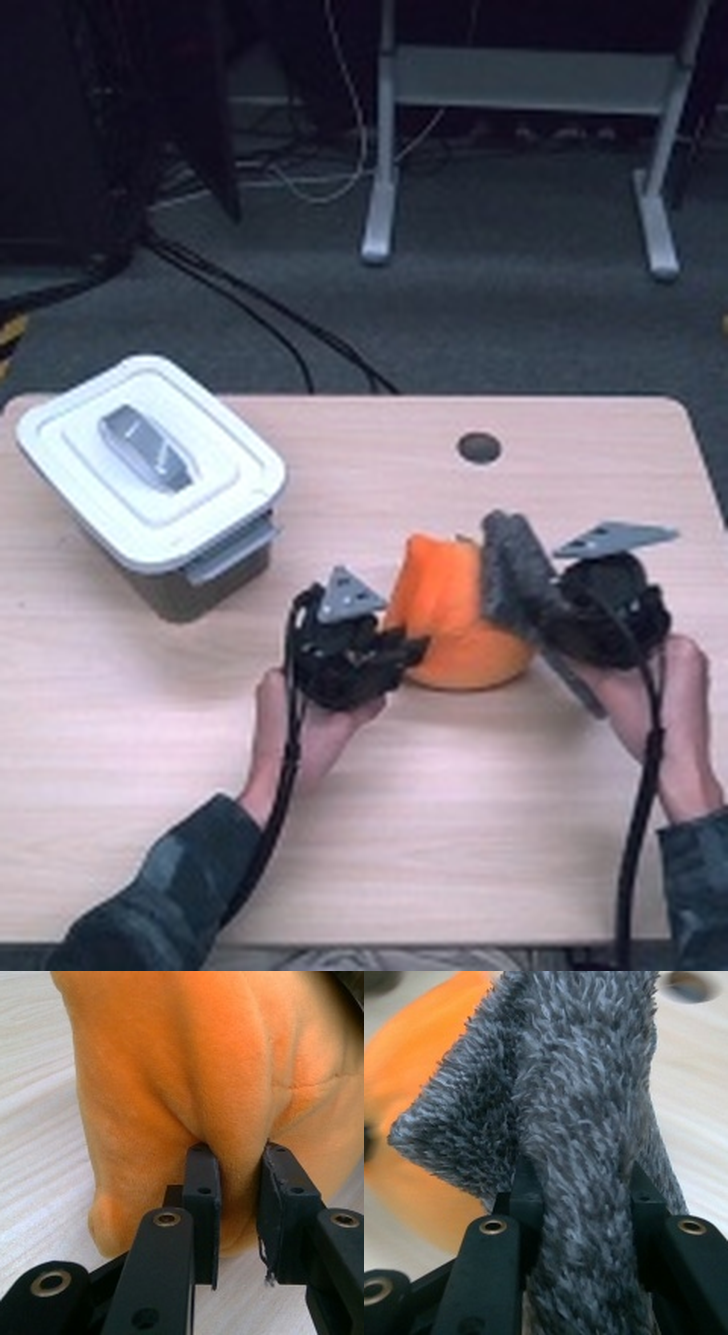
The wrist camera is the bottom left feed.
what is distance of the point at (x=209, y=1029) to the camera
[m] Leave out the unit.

0.082

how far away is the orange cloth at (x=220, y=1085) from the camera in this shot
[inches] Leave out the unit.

3.4

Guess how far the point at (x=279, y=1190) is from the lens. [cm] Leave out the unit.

7.6

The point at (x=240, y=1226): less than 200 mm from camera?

yes

